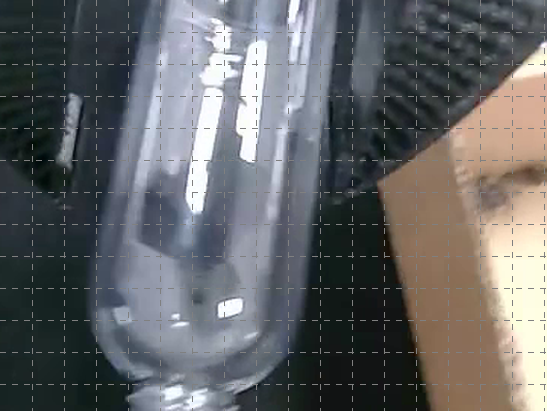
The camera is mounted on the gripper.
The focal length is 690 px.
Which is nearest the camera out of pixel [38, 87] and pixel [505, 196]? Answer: Pixel [38, 87] is closest.
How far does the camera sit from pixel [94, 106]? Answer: I'd say 170 millimeters.
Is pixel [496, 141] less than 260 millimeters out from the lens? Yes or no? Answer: yes
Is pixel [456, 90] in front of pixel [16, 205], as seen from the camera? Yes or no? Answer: yes
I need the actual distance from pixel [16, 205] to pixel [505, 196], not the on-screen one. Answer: Looks like 114 millimeters.
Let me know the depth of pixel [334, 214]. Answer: Looks like 168 millimeters.
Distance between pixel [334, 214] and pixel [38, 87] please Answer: My estimate is 84 millimeters.
